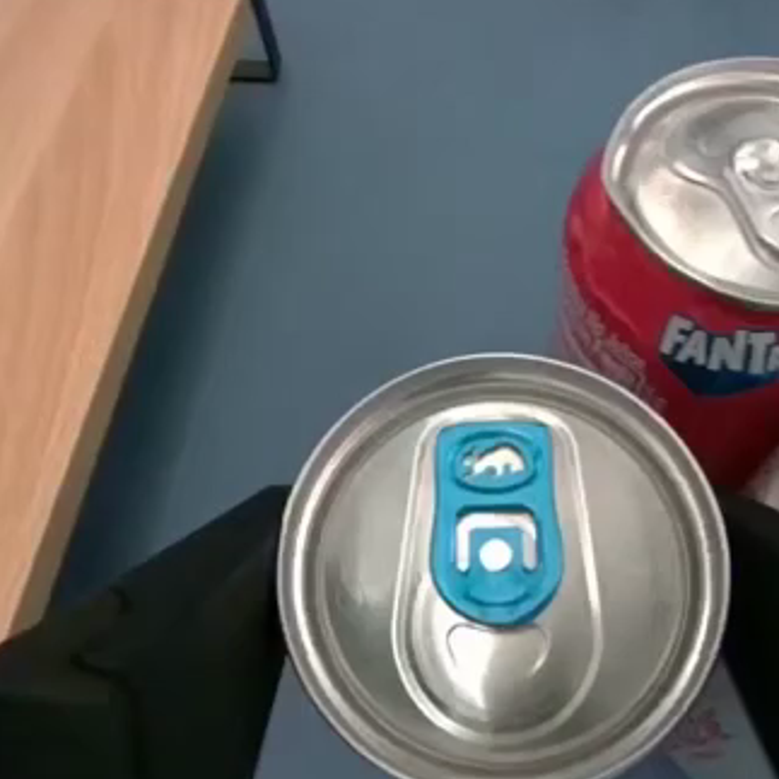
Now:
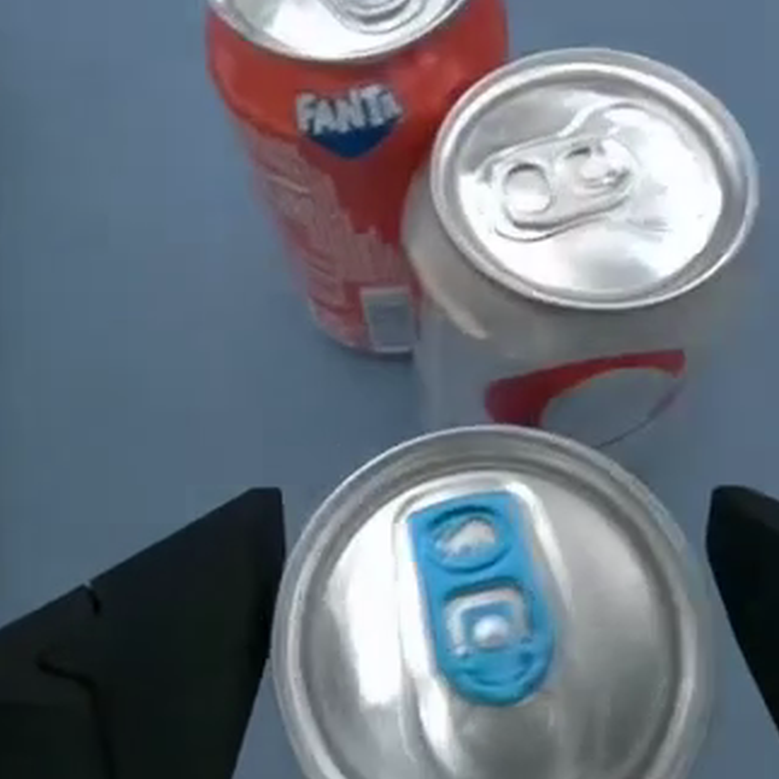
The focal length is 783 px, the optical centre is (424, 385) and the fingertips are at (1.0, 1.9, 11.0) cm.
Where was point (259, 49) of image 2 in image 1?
[643, 248]
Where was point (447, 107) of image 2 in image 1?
out of view
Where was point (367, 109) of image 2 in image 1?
[750, 356]
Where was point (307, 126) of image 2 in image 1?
[670, 350]
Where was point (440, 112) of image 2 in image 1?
out of view
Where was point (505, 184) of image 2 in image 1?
out of view
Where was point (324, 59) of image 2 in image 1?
[718, 287]
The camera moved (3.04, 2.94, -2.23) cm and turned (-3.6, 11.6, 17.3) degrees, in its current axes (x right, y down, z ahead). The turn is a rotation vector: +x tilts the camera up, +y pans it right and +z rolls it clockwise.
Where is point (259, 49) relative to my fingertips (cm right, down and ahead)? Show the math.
Same point in image 1: (643, 248)
Lens distortion: small
Without the rotation = (643, 248) rotated by (3.6, -11.6, -17.3) degrees = (427, 167)
Shift in x = 427 - 259 = 168 px
Pixels from centre = 427 - 424 = 3 px
Depth = (focal length * move right - pixels from centre * move ahead) / shift = (783 * 3.04 - 3 * (-2.23)) / 168 = (2380.32 - (-6.69)) / 168 = 2387.01 / 168 = 14.2 cm
Right of the camera = (x - centre x) * depth / focal length = (259 - 424) * 14.2 / 783 = -3.0 cm
Down from the camera = (y - centre y) * depth / focal length = (49 - 385) * 14.2 / 783 = -6.1 cm
Offset = (right, down, depth) - fingertips = (-3.0, -6.1, 14.2) - (1.0, 1.9, 11.0) = (-4.0, -8.0, 3.2) cm
Would the fingertips close on that exact spot? no
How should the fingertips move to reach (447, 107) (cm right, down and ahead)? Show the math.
Same point in image 1: out of view, so can't triangulate
Depth ≈ 15.0 cm
Right of the camera = (x - centre x) * depth / focal length = (447 - 424) * 15.0 / 783 = 0.4 cm
Down from the camera = (y - centre y) * depth / focal length = (107 - 385) * 15.0 / 783 = -5.3 cm
Offset = (right, down, depth) - fingertips = (0.4, -5.3, 15.0) - (1.0, 1.9, 11.0) = (-0.6, -7.2, 4.0) cm
Would the fingertips close on that exact spot? no
